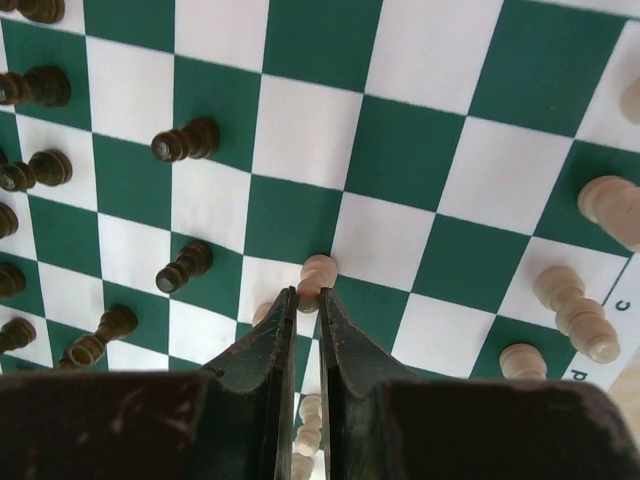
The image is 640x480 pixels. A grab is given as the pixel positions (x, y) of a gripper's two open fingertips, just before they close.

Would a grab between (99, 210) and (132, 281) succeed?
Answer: No

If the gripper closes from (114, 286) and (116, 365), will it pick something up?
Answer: Yes

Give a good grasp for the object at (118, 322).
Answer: [[83, 323], [144, 329]]

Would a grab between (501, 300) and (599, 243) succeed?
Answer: No

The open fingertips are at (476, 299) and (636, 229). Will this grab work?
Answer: No

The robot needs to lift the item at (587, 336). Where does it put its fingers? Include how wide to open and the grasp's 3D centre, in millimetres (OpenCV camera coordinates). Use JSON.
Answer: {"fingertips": [[518, 322], [618, 271]], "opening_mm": 38, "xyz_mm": [91, 20, 144]}

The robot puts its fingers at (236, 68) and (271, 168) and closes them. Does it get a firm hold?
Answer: No

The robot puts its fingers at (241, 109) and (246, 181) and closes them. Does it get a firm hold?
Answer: No

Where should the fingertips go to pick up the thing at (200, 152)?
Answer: [[177, 91], [215, 184]]

